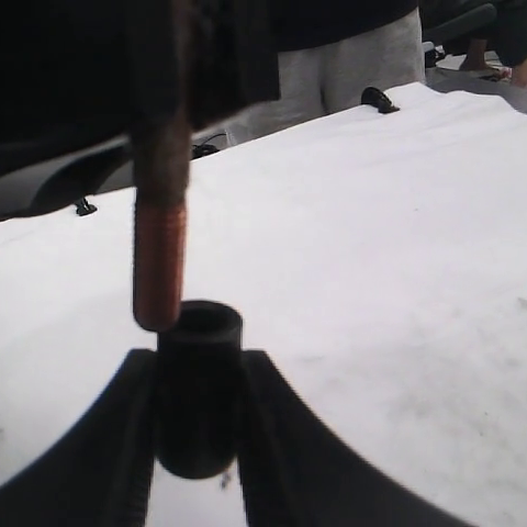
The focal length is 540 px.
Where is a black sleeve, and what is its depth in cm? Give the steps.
Location: (197, 390)
Edge pixels: (199, 300), (199, 479)
Apparent size = 479 - 300 = 179 px
Real size ~ 3.6 cm
Distance from the camera = focal length * real size / apparent size = 540 * 3.6 / 179 = 10.9 cm
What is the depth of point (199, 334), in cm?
10.8
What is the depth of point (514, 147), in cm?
53.3
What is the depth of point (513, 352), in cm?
31.7
